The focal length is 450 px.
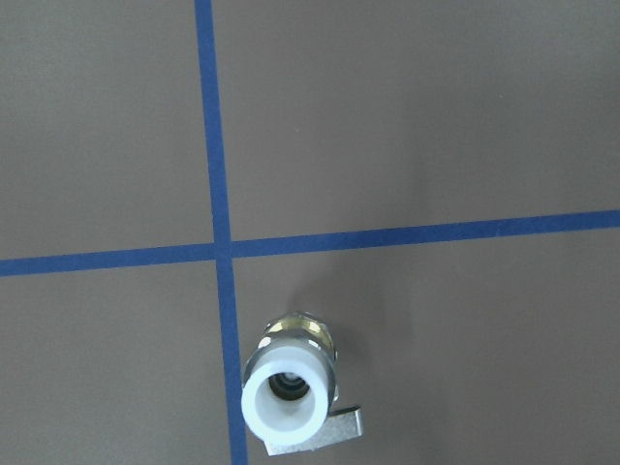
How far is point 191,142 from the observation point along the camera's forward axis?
0.869 feet

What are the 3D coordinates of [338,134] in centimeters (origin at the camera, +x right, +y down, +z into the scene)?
(1.7, -5.9, 26.2)

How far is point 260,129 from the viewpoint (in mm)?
264

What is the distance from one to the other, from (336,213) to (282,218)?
0.032 metres

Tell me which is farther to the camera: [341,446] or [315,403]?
[341,446]

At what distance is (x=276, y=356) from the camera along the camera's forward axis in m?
0.176

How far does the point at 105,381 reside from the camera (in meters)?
0.270

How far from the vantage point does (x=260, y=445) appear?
268 millimetres

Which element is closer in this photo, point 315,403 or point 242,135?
point 315,403

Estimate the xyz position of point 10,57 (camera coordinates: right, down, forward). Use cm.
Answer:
(-18.0, -10.6, 26.8)

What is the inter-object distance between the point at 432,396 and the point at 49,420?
0.231m

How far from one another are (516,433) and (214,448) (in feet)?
0.586

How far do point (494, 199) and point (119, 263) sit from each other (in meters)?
0.223

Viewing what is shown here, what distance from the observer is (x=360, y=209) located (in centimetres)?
26.3

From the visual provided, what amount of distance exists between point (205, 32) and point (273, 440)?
22.2cm

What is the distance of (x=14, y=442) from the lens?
0.897 feet

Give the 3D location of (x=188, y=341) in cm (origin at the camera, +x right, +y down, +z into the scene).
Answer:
(-7.2, 6.4, 26.8)

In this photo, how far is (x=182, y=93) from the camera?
0.868 feet

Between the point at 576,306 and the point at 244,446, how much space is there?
211 mm

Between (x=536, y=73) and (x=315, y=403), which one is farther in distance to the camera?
(x=536, y=73)

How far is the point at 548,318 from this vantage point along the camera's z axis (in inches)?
10.26
